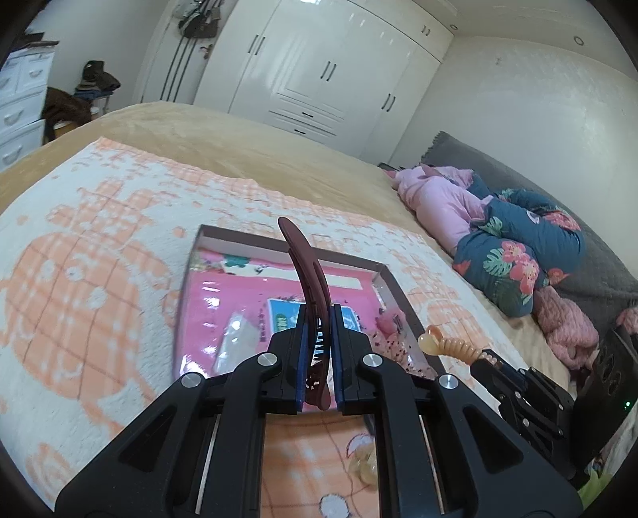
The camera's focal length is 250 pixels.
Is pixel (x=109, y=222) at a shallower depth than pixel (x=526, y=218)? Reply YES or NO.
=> YES.
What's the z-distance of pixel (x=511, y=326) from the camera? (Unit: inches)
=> I'd say 22.2 in.
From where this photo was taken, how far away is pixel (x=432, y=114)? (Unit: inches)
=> Looks like 89.0 in.
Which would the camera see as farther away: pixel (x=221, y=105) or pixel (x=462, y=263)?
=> Pixel (x=221, y=105), by depth.
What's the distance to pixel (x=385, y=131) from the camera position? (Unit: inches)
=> 102.9 in.
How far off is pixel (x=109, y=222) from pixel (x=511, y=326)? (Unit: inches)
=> I get 38.6 in.
